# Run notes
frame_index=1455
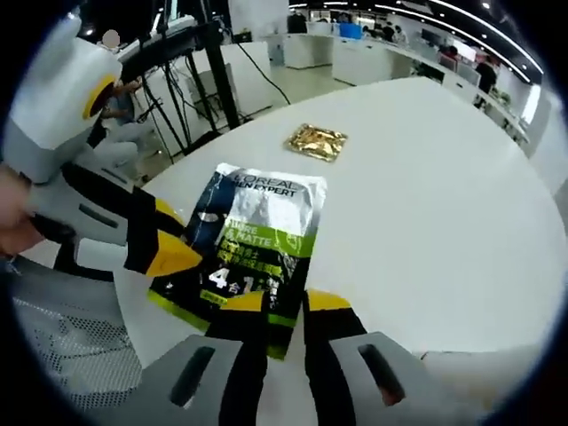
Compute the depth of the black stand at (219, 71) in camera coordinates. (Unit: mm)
About 349 mm from the camera.
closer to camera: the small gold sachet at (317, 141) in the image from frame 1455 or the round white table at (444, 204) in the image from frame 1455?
Closer: the round white table
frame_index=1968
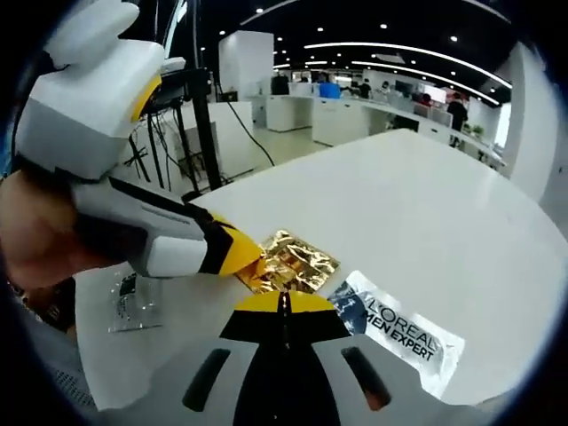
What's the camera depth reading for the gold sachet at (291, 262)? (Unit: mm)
146 mm or so.
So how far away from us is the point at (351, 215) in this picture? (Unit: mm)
Looks like 196 mm.
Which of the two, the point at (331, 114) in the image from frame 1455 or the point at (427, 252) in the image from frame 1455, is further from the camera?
Looks like the point at (331, 114) in the image from frame 1455.
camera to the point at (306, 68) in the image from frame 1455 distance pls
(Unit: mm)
The camera is 2660 mm from the point at (306, 68) in the image from frame 1455.
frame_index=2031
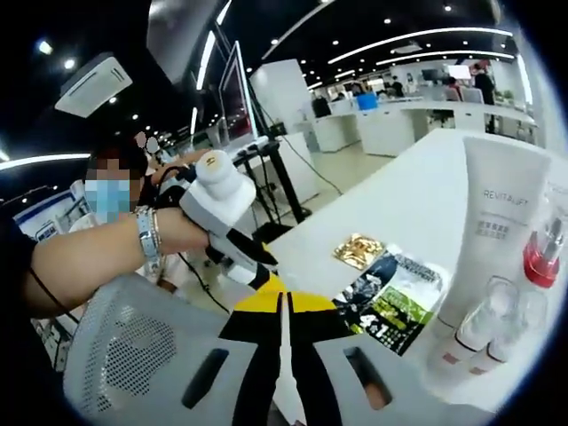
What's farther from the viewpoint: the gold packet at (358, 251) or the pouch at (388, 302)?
I'd go with the gold packet.
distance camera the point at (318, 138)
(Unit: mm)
It's roughly 3545 mm from the lens.
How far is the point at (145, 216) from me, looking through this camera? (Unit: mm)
I'd estimate 178 mm.
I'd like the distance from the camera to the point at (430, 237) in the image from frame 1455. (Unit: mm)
Estimated at 136 mm.
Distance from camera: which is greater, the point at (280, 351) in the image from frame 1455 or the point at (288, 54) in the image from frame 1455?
That would be the point at (288, 54) in the image from frame 1455.
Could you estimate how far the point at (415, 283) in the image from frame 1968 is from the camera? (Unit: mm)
120 mm, roughly.
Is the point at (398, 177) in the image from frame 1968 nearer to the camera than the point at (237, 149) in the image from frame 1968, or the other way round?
It's the point at (398, 177) in the image from frame 1968.
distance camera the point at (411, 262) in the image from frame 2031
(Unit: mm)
Estimated at 210 mm.
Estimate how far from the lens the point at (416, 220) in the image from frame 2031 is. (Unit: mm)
The depth is 273 mm.
